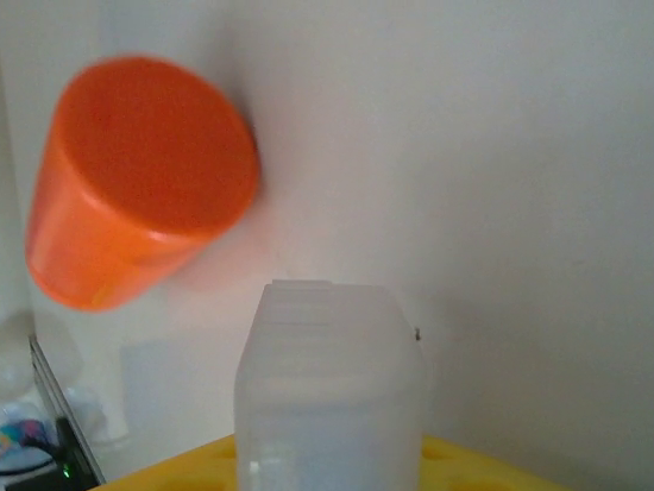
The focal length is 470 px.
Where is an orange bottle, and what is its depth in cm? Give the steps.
Position in the image: (148, 172)
Opposite edges: (42, 165), (241, 215)
Size in the image = √((241 - 42)² + (215 - 165)²) = 205 px
Real size ≈ 5.1 cm
Depth = focal length × real size / size in the image = 470 × 5.1 / 205 = 11.7 cm
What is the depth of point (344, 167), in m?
0.109
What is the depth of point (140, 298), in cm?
24.3
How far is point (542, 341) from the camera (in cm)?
7.7
